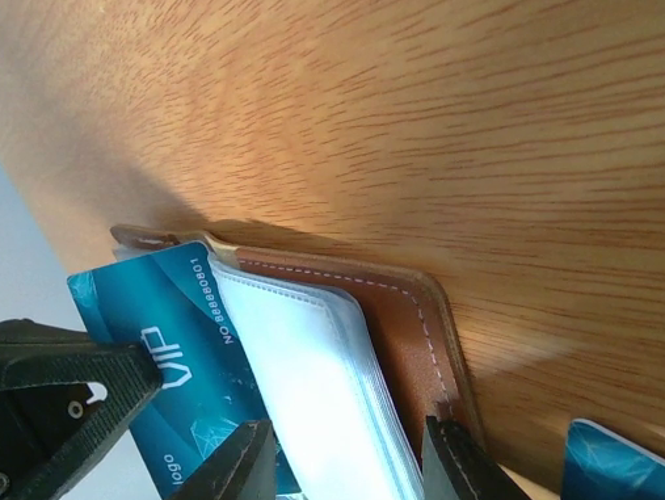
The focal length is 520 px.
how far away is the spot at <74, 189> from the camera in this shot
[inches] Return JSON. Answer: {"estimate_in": 10.9}
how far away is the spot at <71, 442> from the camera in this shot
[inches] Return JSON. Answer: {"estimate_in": 6.2}
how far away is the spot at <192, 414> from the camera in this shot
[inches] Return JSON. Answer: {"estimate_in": 6.3}
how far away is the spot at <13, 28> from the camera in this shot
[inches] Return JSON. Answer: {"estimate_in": 8.1}
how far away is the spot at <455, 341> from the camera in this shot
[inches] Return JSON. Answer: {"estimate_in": 3.2}
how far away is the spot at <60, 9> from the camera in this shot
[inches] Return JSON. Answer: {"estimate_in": 5.9}
